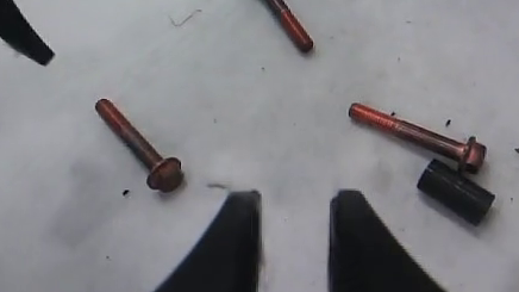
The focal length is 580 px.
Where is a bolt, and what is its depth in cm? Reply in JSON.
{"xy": [418, 136], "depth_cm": 30.6}
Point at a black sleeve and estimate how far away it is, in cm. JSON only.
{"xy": [455, 192], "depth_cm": 28.4}
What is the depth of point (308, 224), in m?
0.300
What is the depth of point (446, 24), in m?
0.349
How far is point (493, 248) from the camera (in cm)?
28.4
